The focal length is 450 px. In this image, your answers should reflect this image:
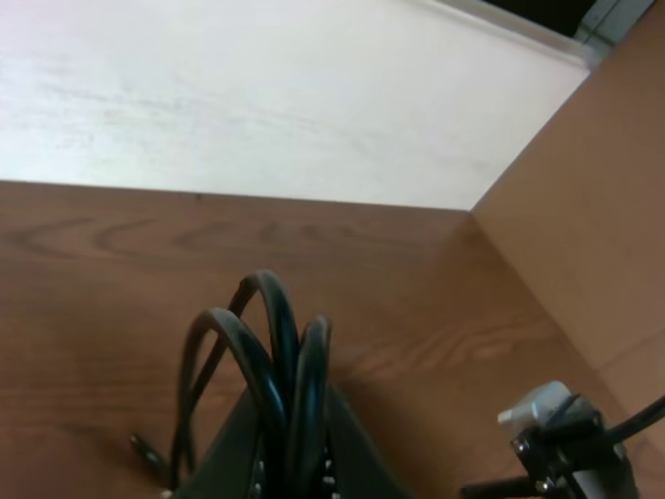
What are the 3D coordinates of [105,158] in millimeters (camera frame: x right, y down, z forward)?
(-309, -124, 588)

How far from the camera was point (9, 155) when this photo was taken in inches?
20.73

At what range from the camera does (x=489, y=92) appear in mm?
808

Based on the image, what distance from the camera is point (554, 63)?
0.82 metres

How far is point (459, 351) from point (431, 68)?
441mm

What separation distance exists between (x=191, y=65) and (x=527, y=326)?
2.336ft

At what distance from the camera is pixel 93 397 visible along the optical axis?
16.67 inches

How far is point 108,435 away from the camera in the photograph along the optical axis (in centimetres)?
40.7

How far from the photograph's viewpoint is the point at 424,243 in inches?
35.16

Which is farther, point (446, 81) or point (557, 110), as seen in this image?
point (557, 110)

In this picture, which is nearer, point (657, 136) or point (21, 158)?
point (21, 158)

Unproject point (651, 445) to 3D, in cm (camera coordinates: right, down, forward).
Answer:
(51.6, 31.9, 76.8)

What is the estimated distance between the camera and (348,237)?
0.79 meters

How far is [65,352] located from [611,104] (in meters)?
0.96

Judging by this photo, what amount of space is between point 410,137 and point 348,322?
35.8 centimetres

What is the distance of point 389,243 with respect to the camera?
83.9 cm
